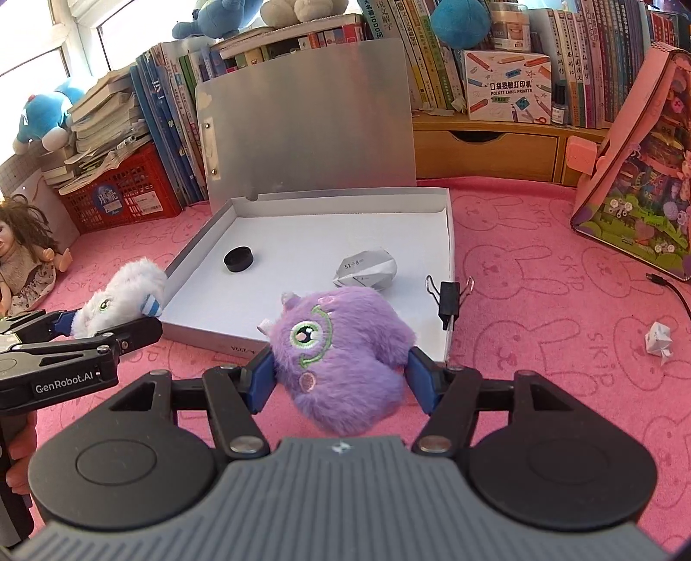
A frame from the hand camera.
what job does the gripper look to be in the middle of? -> Probably moving a fuzzy toy into or out of the white box
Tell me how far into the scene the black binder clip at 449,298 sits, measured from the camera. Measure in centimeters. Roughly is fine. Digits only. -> 23
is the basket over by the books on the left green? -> No, that basket is red
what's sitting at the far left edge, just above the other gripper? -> A doll with brown hair
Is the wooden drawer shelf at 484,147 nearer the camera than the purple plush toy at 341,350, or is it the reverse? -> purple plush toy
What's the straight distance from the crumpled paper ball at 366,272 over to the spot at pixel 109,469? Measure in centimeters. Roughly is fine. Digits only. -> 24
